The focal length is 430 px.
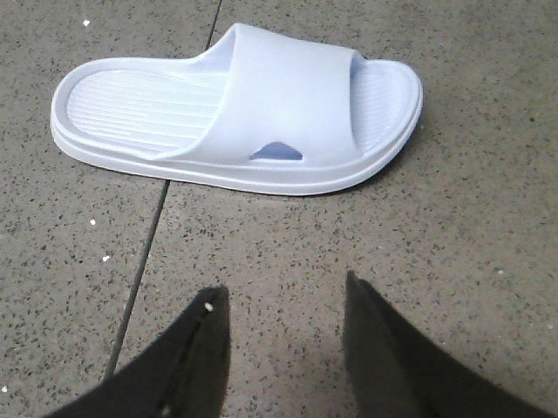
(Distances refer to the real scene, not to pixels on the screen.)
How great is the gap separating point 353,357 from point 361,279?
5.39 inches

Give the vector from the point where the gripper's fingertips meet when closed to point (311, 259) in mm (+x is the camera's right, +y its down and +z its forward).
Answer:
(17, 3, 129)

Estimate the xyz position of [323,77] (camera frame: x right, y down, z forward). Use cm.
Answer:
(2.9, -7.3, 25.9)

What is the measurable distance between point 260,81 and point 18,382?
20.2 centimetres

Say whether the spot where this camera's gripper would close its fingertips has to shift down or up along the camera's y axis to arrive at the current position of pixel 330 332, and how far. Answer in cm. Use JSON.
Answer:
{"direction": "down", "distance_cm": 3.7}

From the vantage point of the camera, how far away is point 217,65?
29.5 centimetres

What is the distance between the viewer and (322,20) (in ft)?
1.18

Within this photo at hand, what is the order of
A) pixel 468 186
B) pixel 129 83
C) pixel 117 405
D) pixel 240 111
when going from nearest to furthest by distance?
pixel 117 405 < pixel 240 111 < pixel 468 186 < pixel 129 83

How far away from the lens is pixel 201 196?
0.894ft

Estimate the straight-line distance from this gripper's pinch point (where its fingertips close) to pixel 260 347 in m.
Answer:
0.11

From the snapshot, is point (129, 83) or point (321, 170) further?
point (129, 83)

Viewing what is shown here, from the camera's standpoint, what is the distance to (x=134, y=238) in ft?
0.84

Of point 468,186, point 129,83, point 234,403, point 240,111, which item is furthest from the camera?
point 129,83

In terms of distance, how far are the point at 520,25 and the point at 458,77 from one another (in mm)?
84

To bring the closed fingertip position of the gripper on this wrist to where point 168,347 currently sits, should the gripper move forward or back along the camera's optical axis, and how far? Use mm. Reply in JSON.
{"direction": "back", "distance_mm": 34}

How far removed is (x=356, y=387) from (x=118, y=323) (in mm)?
164

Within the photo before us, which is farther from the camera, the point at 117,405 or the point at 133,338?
the point at 133,338

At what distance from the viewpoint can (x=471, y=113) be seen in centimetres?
29.8

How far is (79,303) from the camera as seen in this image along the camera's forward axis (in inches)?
9.34

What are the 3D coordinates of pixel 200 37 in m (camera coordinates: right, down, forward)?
(-0.062, -0.132, 0.352)

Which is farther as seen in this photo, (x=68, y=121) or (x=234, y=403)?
(x=68, y=121)

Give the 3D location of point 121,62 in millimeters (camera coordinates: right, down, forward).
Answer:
(-106, -94, 297)

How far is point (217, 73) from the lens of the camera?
296 millimetres

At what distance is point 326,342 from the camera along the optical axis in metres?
0.22

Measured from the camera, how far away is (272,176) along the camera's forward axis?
0.26m

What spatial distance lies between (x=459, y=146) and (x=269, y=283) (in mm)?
155

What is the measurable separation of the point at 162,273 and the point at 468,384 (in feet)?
0.66
